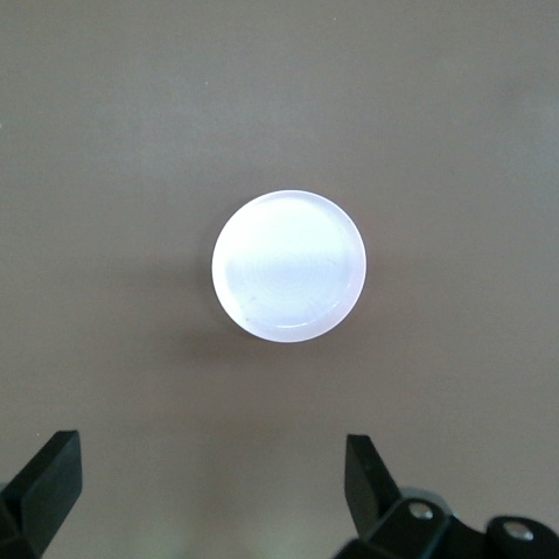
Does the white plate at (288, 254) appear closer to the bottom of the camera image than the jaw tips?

no

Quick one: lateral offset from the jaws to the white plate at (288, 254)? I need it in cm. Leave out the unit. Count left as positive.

-6.6

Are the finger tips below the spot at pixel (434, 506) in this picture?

no

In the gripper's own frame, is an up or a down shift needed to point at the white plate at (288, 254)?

up

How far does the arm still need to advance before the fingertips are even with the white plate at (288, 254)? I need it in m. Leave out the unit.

0.396

